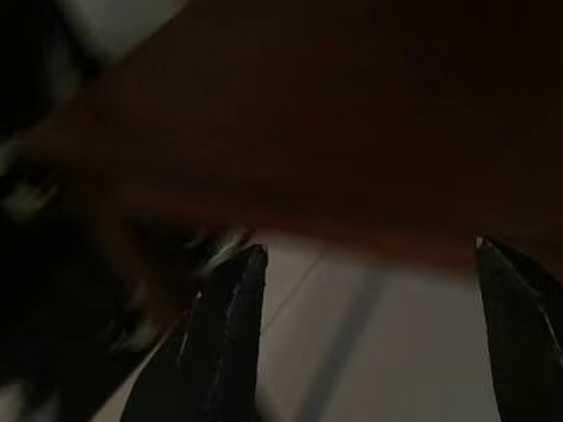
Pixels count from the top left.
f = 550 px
Seen from the camera, the spot at (243, 417) lies at a depth of nine centimetres.
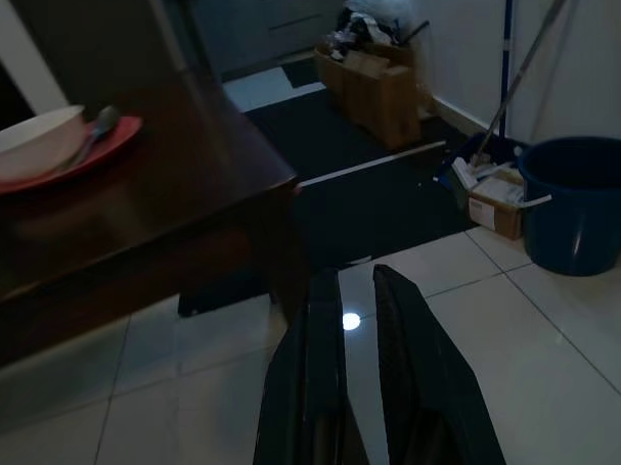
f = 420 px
Seen from the camera, the spot at (619, 215) lies at a depth of ninety centimetres.
